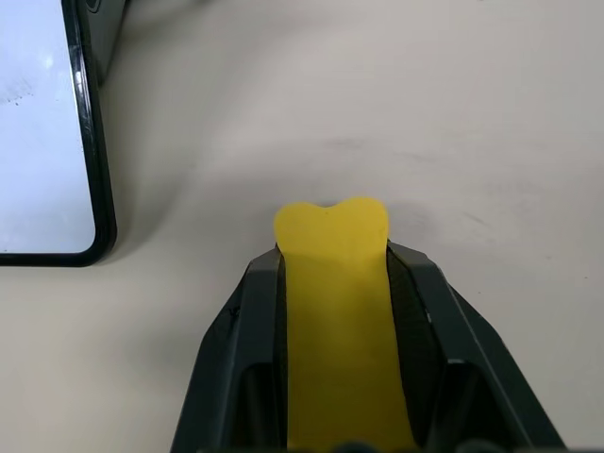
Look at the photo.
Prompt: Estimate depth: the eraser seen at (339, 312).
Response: 87mm

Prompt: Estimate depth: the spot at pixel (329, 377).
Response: 81mm

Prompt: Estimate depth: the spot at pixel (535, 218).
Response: 114mm

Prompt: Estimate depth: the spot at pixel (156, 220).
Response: 117mm

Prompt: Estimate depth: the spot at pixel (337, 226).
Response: 95mm

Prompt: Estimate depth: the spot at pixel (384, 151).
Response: 120mm

